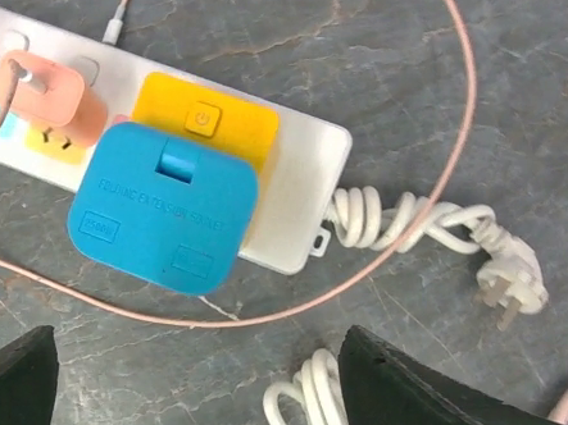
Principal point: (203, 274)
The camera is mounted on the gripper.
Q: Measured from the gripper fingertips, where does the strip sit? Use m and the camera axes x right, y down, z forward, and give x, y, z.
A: [0.050, -0.066, 0.129]
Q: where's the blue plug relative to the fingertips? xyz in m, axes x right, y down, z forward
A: [-0.013, -0.040, 0.056]
